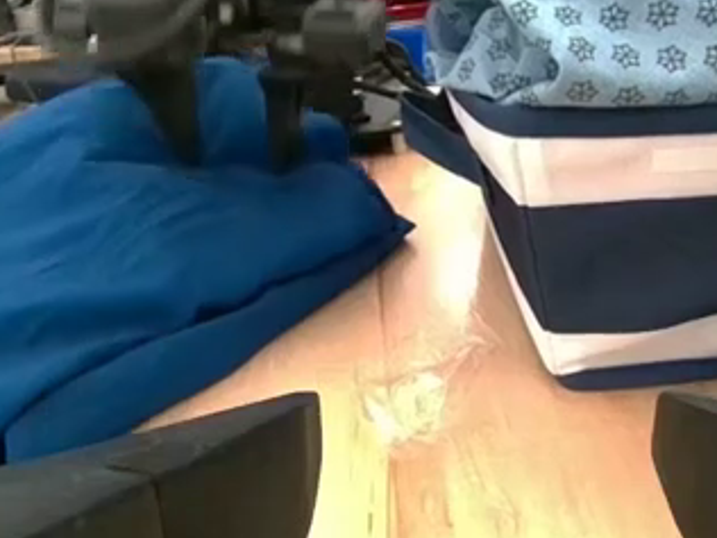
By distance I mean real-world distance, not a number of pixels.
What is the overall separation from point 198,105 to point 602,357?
0.855 feet

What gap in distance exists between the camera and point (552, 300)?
275mm

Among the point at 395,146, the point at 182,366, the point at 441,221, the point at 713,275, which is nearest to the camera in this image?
the point at 713,275

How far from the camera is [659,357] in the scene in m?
0.30

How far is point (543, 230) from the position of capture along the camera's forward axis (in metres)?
0.25

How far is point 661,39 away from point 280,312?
247 millimetres

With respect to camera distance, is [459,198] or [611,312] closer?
[611,312]

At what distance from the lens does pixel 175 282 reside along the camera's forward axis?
0.37 m

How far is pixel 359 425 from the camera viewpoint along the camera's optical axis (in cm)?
32.6

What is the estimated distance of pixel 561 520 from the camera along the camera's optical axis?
26.2 cm

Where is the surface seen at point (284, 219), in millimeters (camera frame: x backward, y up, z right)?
(-417, 27, -40)

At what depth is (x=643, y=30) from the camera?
0.20m

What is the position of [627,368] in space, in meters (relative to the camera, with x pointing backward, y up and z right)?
(-0.309, -0.043, 0.117)

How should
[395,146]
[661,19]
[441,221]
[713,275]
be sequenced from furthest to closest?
[395,146], [441,221], [713,275], [661,19]

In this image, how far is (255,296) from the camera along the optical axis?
395mm

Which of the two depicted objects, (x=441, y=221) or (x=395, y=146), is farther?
(x=395, y=146)

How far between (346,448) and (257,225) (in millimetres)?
144

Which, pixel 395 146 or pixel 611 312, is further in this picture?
pixel 395 146

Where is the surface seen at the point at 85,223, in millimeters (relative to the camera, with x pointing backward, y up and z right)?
(-386, 22, -137)

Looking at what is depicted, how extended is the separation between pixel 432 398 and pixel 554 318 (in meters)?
0.08

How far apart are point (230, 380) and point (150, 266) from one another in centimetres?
6.8

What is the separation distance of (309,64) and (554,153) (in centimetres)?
19.8

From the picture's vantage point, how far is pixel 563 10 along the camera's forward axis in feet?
0.69
